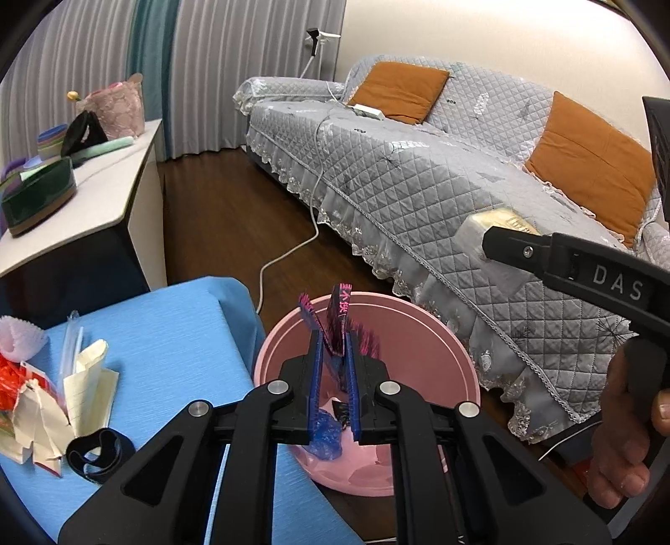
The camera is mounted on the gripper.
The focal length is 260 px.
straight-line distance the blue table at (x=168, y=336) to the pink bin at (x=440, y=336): 320mm
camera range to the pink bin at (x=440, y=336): 313mm
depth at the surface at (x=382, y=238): 654mm
